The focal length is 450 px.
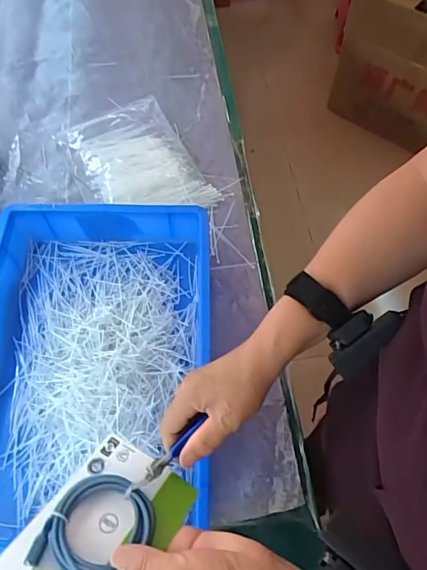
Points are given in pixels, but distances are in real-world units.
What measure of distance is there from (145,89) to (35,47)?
269 mm

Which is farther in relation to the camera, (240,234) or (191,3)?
(191,3)

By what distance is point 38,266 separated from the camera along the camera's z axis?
0.658m

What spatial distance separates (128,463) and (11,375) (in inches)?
10.62

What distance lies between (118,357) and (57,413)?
0.097 meters

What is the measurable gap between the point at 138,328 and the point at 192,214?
174 millimetres

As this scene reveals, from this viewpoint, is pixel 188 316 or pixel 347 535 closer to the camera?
pixel 347 535

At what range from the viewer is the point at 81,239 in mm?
670

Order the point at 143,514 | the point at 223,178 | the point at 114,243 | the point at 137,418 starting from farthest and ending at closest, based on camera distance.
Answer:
the point at 223,178
the point at 114,243
the point at 137,418
the point at 143,514

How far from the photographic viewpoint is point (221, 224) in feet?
2.300

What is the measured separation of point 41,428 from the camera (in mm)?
544

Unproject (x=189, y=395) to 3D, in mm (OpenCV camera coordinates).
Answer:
(-21, 97, 394)

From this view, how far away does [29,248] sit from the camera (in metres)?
0.667

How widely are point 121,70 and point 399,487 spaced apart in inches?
33.23

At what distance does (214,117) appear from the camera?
2.662ft

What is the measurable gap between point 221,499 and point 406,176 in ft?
1.336

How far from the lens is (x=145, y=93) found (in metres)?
0.814

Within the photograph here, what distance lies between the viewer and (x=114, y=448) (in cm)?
40.7

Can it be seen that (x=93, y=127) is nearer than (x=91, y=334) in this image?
No

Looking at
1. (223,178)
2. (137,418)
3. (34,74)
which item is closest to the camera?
(137,418)

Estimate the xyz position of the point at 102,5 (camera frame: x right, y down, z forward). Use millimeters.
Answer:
(-234, -587, 946)

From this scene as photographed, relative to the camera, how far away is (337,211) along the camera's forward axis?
2008 mm

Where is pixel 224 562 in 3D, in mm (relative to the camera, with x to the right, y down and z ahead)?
(8, 190, 309)
